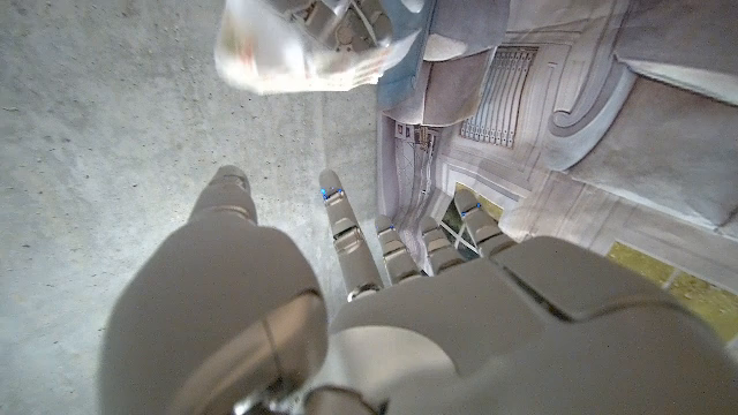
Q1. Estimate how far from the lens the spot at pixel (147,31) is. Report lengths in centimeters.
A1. 54.9 cm.

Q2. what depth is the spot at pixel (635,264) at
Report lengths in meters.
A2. 0.403 m.

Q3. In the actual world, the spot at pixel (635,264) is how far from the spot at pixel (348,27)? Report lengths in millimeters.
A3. 525 mm.

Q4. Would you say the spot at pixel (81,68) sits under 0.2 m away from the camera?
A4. No.

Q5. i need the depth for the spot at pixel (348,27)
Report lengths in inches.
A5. 8.1 in.

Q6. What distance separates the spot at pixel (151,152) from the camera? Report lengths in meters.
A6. 0.641 m.

